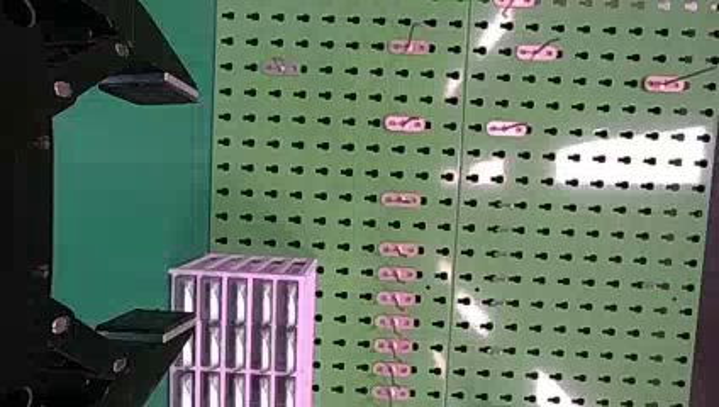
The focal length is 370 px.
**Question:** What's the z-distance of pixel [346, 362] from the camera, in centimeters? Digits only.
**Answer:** 75.1

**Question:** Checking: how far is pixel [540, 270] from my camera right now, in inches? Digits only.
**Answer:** 28.8

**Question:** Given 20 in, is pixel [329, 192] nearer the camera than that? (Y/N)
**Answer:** N

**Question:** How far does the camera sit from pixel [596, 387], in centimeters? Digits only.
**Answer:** 74.3

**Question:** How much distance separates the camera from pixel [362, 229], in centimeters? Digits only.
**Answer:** 73.5

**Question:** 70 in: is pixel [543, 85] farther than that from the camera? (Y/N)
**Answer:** N

